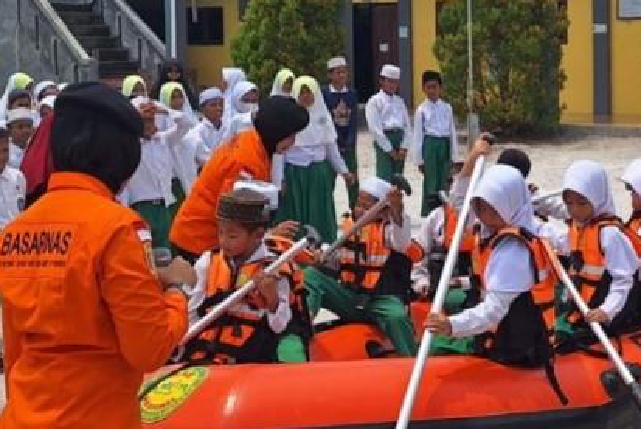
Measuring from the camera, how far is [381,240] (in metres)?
6.41

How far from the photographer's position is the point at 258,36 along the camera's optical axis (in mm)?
18239

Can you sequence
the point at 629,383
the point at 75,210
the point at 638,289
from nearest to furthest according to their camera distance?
the point at 75,210
the point at 629,383
the point at 638,289

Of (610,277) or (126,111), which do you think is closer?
(126,111)

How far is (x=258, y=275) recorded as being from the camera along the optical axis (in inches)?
186

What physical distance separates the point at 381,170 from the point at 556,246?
571cm

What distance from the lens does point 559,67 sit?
56.4 feet

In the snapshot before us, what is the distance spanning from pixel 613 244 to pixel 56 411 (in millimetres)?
2958

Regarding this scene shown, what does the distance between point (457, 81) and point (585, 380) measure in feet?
39.5

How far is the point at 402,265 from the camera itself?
646cm

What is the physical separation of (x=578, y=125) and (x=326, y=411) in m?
13.7

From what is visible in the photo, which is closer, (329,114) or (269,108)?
(269,108)

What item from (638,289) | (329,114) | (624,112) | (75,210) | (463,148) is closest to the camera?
(75,210)

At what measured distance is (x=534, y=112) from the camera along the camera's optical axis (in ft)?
54.1

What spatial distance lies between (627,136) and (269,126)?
11.5 meters

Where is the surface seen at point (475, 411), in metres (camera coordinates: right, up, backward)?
(0.58, -0.73, -4.51)

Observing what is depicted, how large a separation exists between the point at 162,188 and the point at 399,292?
2778 mm

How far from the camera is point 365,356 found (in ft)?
18.3

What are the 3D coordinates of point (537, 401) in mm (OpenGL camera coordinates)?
(830, -716, -4593)

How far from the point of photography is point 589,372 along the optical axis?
4.80 m

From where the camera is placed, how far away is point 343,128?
444 inches

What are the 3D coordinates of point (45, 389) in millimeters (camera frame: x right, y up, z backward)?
(-656, -418, -2983)

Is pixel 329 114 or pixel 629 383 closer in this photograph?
pixel 629 383
